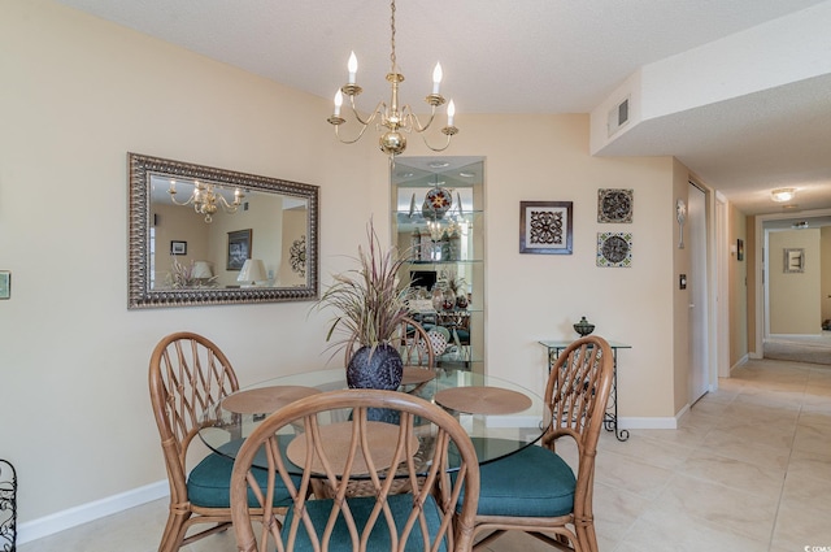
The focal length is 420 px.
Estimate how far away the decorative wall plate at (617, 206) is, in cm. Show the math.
Opposite edges: (597, 205), (633, 205)
True span ≈ 29.0 cm
Span in the image = 633 − 597 = 36 px
Distance from the camera = focal length × true span / span in the image = 420 × 29.0 / 36 = 338.3 cm
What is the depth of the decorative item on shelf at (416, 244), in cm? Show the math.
Opposite edges: (417, 227), (416, 261)
True span ≈ 29.7 cm
Span in the image = √((417 − 416)² + (261 − 227)²) = 34 px
Distance from the camera = focal length × true span / span in the image = 420 × 29.7 / 34 = 366.9 cm
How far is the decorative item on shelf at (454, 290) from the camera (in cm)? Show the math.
Opposite edges: (450, 270), (450, 310)
True span ≈ 34.6 cm
Span in the image = 310 − 270 = 40 px
Distance from the camera = focal length × true span / span in the image = 420 × 34.6 / 40 = 363.3 cm
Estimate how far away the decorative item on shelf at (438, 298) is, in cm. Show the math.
Opposite edges: (438, 283), (436, 311)
True span ≈ 23.5 cm
Span in the image = √((438 − 436)² + (311 − 283)²) = 28 px
Distance from the camera = focal length × true span / span in the image = 420 × 23.5 / 28 = 352.5 cm
